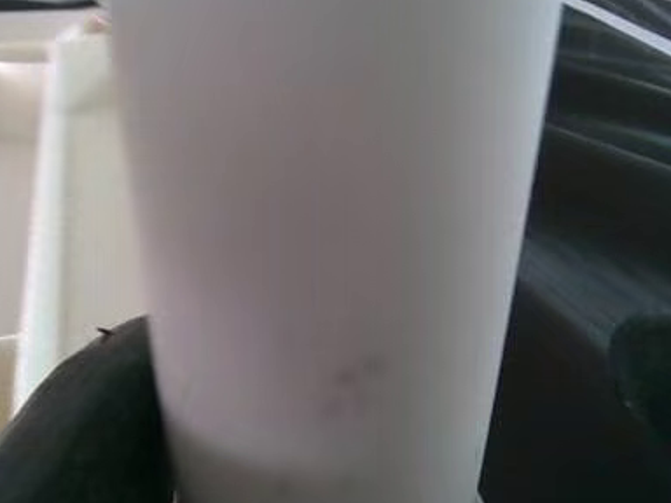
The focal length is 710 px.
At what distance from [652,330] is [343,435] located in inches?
1.87

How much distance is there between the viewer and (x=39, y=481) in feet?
0.200

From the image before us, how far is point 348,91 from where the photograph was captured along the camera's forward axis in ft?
0.172

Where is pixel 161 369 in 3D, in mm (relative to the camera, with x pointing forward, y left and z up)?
(71, 17, -12)

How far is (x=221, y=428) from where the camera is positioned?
0.222 ft

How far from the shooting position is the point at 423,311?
61 mm

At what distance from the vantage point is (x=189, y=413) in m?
0.069

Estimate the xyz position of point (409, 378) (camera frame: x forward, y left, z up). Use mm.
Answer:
(64, -7, -12)

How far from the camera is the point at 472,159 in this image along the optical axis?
0.189ft

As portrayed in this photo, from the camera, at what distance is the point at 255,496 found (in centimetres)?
6.9

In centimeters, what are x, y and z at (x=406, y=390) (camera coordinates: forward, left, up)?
(6.4, -0.7, -1.3)

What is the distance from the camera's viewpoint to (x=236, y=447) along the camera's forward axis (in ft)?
0.222

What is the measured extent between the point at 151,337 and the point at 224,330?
0.046 ft

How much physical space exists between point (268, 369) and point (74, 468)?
20mm

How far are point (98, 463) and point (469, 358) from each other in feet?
0.120

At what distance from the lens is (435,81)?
5.3 cm
